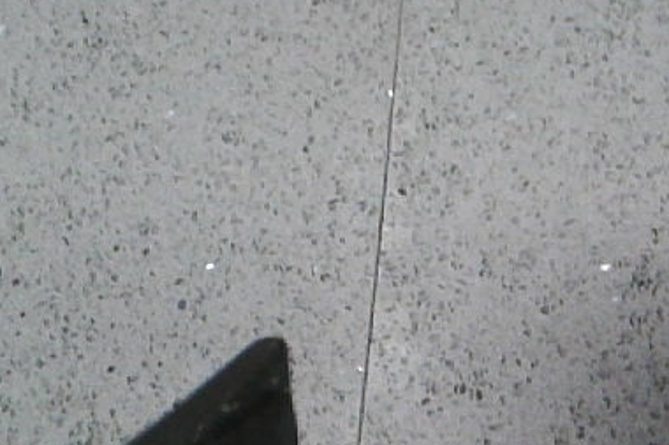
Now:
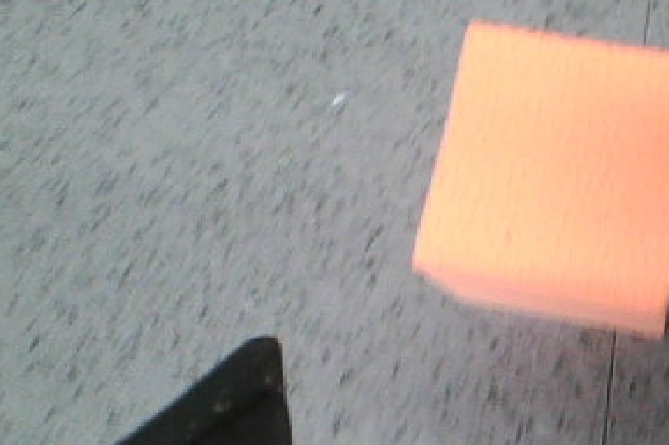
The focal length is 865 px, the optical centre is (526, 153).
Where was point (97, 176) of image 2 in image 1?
out of view
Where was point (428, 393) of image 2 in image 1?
out of view
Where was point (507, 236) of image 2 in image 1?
out of view
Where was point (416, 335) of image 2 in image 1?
out of view
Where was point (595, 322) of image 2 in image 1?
out of view
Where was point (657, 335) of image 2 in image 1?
out of view
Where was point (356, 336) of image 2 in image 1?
out of view
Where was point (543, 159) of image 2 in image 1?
out of view
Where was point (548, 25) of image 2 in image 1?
out of view
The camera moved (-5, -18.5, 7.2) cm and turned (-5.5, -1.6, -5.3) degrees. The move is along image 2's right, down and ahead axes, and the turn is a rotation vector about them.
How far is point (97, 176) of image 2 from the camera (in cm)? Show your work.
In image 1: out of view, so can't triangulate
Estimated depth ≈ 28.0 cm
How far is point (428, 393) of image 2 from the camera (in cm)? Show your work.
In image 1: out of view, so can't triangulate
Estimated depth ≈ 25.0 cm
